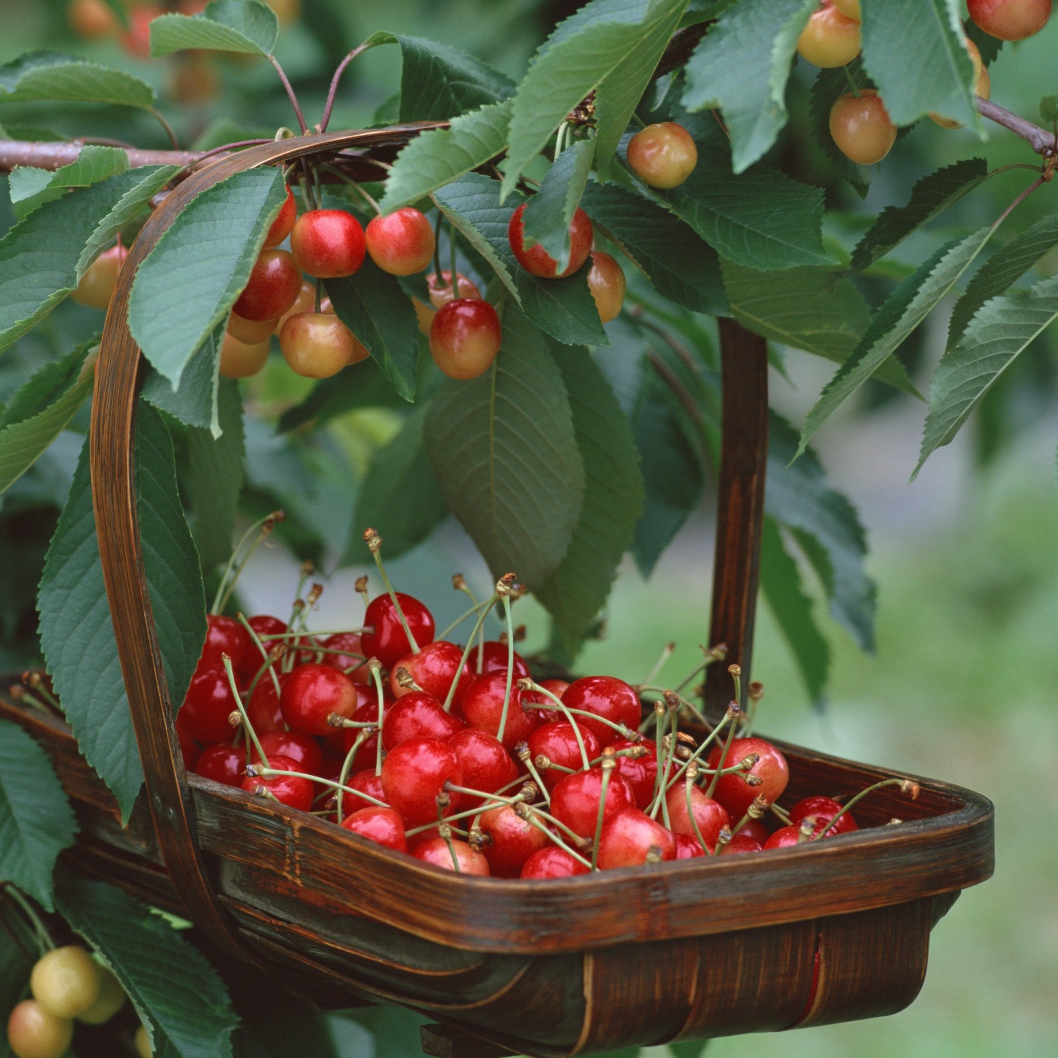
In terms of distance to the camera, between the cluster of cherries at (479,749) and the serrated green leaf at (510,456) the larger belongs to the serrated green leaf.
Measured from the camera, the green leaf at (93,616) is 577 mm away.
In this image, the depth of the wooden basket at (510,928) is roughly 477 mm.
